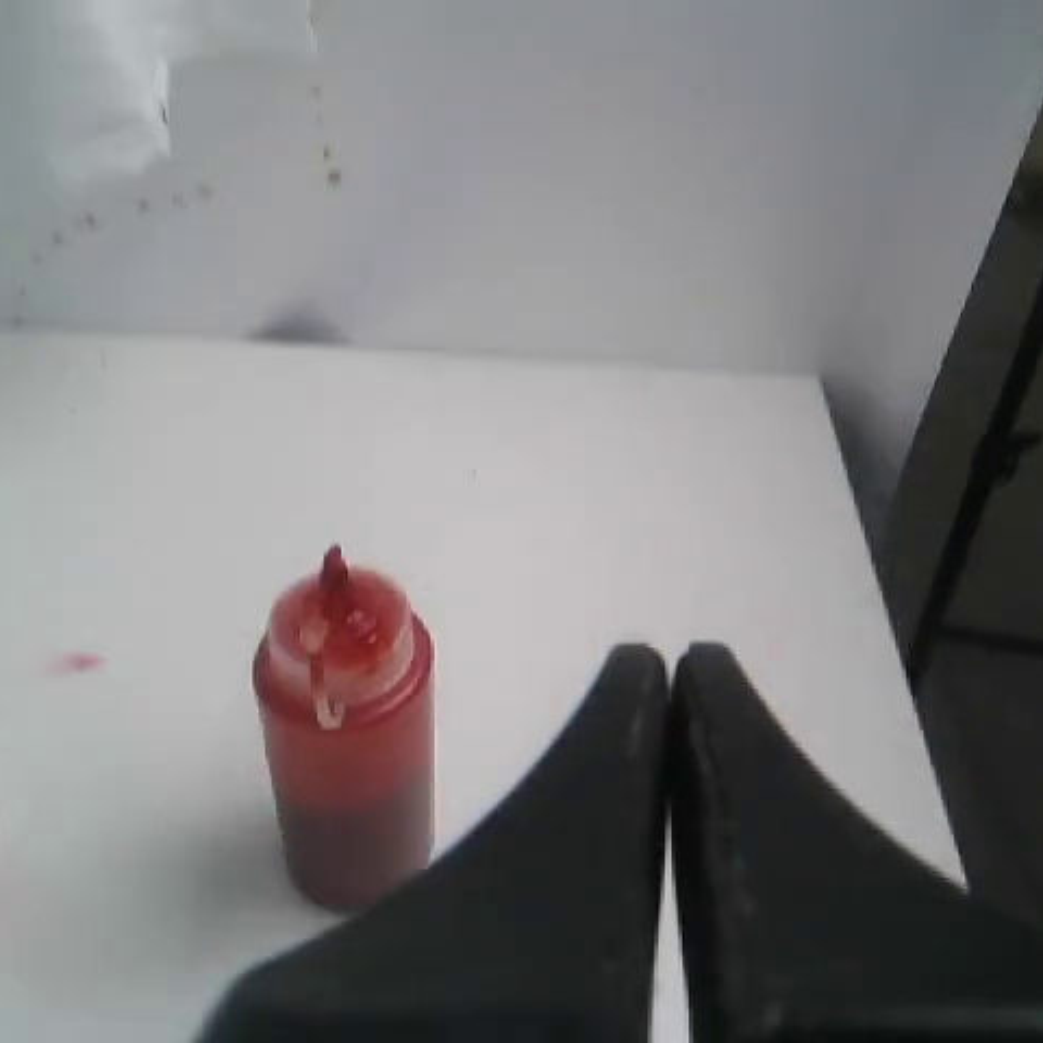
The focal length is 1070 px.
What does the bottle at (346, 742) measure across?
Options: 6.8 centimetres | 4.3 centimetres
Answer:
6.8 centimetres
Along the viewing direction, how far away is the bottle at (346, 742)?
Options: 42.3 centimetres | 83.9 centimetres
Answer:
42.3 centimetres
